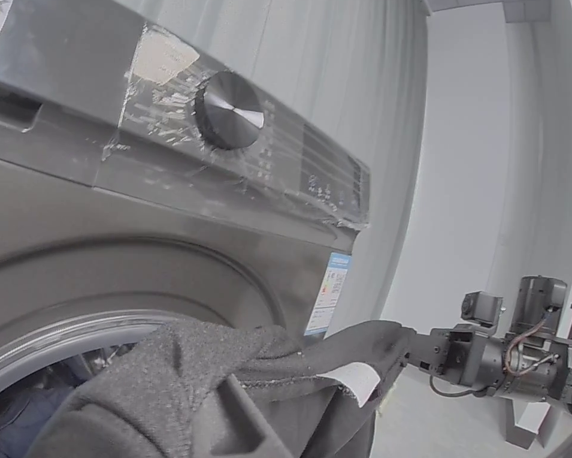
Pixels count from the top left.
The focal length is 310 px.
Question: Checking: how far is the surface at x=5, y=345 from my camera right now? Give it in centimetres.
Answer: ~14.5 centimetres

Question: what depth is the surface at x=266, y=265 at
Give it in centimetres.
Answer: ~30.7 centimetres

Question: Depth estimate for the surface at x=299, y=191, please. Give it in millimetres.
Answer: ~306 millimetres

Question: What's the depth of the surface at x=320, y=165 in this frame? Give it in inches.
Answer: ~13.4 inches

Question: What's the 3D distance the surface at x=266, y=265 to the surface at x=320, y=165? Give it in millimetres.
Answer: ~121 millimetres

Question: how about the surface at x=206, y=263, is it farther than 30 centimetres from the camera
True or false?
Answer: false

